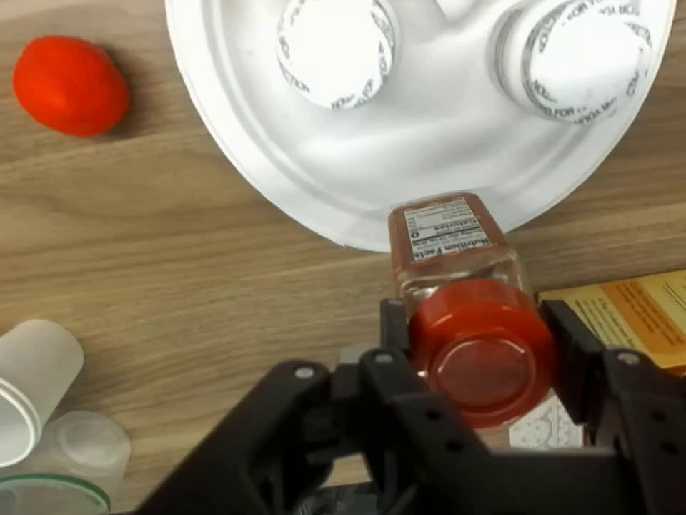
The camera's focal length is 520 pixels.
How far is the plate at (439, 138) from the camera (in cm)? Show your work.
Real size ≈ 20.0 cm
Opposite edges: (206, 125), (629, 125)
Size in the image = 629 − 206 = 423 px
Distance from the camera = focal length × real size / size in the image = 520 × 20.0 / 423 = 24.6 cm
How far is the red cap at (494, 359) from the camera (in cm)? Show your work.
Real size ≈ 4.3 cm
Opposite edges: (439, 290), (532, 407)
Size in the image = √((532 − 439)² + (407 − 290)²) = 149 px
Distance from the camera = focal length × real size / size in the image = 520 × 4.3 / 149 = 15.0 cm
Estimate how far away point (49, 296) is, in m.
0.313
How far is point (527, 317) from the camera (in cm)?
14.5
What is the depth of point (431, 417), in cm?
9.6
